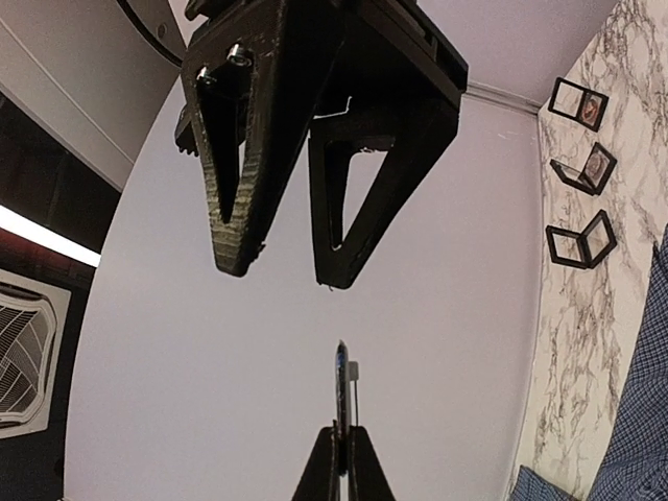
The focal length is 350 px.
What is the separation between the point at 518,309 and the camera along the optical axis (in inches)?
25.42

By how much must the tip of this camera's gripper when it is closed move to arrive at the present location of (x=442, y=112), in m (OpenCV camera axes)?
(0.035, -0.104, 0.021)

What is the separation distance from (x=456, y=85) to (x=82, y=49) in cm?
218.1

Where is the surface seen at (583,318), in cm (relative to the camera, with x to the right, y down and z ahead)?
(38.4, 9.8, 46.2)

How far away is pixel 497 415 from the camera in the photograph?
0.591 meters

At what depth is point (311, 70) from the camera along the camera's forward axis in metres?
0.078

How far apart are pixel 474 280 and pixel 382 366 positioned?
247 millimetres

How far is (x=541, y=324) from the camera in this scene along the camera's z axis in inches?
23.46

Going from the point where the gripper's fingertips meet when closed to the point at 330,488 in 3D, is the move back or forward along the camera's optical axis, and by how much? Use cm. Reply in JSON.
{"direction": "back", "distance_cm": 3.0}

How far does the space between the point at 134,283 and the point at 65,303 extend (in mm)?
1732

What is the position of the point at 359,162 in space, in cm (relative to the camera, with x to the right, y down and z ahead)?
(3.9, -20.2, 73.4)

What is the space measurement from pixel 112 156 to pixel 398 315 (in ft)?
6.881

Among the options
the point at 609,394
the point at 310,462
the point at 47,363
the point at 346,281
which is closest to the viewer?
the point at 310,462

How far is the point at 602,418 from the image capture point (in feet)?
1.157

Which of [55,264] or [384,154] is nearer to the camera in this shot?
[384,154]

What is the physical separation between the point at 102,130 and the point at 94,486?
193.8 cm

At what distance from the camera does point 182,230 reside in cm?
69.2

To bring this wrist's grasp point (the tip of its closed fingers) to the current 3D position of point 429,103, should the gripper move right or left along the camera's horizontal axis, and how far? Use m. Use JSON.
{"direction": "right", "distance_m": 0.030}

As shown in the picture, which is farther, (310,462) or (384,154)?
(384,154)

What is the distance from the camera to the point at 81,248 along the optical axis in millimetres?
1811

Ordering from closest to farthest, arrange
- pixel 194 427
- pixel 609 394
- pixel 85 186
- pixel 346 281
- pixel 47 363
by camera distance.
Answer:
pixel 346 281, pixel 609 394, pixel 194 427, pixel 47 363, pixel 85 186

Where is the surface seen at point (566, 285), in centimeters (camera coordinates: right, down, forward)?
(39.7, 5.0, 53.4)

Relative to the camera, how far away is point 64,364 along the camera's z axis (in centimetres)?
173.6

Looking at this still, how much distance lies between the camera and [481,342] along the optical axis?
631 mm

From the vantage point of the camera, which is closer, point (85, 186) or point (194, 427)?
point (194, 427)

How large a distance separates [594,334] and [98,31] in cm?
243.0

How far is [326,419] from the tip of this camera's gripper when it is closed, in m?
0.564
